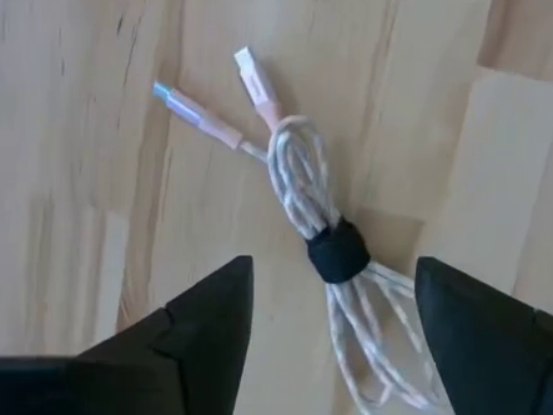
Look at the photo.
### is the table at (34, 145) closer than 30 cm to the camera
yep

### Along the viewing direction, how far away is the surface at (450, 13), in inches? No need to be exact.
The depth is 7 in.

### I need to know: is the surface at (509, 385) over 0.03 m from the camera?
yep

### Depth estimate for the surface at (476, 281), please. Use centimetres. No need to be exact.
Approximately 9 cm.

